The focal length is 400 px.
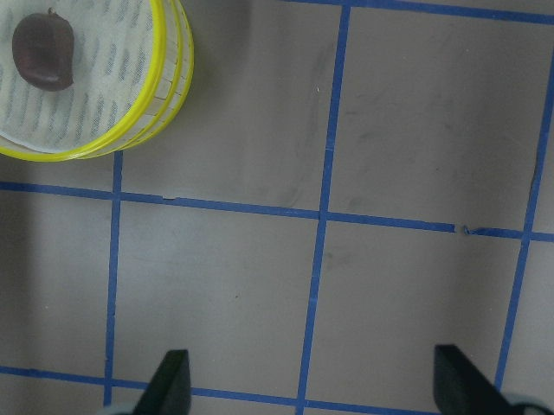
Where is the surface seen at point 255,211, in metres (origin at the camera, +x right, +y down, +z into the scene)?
(-0.031, 0.008, 0.469)

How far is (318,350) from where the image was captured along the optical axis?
49.0 centimetres

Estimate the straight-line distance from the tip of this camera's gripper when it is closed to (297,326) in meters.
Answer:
0.339

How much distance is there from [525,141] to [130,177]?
1.482 feet

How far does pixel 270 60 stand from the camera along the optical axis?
0.444 metres

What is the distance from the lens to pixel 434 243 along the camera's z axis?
0.467m

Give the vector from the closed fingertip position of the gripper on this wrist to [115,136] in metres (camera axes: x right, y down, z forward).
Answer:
(-0.154, -0.119, 0.184)

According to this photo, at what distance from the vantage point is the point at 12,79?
0.372 meters

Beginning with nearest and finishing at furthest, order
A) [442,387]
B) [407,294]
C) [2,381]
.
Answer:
[442,387]
[407,294]
[2,381]

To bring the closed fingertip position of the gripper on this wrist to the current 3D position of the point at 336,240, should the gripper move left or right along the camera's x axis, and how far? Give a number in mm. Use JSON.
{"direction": "right", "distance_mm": 53}

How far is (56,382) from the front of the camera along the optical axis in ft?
1.662

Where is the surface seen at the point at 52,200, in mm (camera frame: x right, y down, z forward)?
(-273, -6, 474)

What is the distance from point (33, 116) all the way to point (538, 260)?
56.3 cm

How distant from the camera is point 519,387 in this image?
1.606 feet

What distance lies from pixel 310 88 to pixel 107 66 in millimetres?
208

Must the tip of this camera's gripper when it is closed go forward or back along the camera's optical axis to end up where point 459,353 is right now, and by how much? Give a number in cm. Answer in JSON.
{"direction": "back", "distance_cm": 2.5}

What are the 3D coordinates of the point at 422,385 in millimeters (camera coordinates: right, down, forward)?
(173, 223, 493)

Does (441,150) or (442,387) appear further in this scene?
(441,150)

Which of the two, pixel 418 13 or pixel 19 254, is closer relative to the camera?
pixel 418 13

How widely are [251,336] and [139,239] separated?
17.9cm

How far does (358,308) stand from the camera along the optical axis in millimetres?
482

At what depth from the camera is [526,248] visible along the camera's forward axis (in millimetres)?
464

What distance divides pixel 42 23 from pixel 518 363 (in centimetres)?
62.4

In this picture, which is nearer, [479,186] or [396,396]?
[479,186]

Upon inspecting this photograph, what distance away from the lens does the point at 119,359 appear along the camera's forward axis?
1.639 feet

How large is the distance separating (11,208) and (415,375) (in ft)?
1.736

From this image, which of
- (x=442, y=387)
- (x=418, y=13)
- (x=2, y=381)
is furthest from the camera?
(x=2, y=381)
